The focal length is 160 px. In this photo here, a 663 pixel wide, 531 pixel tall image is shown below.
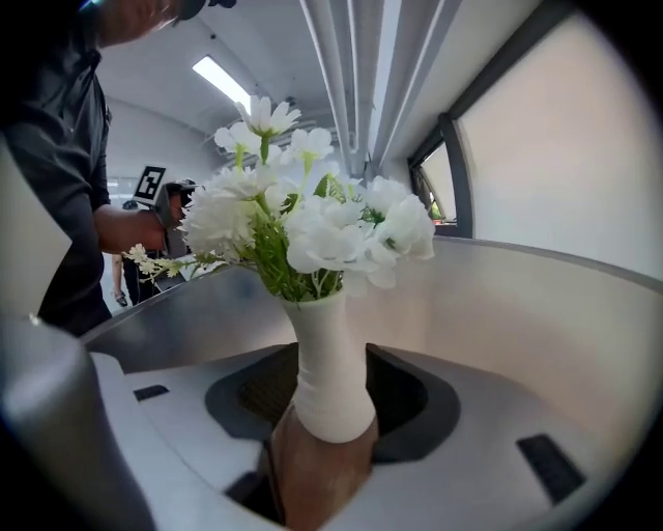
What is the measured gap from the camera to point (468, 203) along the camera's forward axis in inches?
32.34

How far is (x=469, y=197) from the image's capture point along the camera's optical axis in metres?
0.807

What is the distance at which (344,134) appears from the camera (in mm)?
1296

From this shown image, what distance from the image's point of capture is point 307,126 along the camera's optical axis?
209.0 cm

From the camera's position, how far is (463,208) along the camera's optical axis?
845mm

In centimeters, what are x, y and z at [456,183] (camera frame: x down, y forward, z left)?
(-59.8, 84.7, -87.8)

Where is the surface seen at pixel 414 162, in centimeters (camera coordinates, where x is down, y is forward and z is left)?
(-117.3, 142.2, -92.8)

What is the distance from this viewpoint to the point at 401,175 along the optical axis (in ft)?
5.400

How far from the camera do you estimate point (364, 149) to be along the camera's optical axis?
1642 millimetres

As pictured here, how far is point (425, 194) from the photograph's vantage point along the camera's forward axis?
1585mm

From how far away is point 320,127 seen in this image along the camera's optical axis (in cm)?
211.4
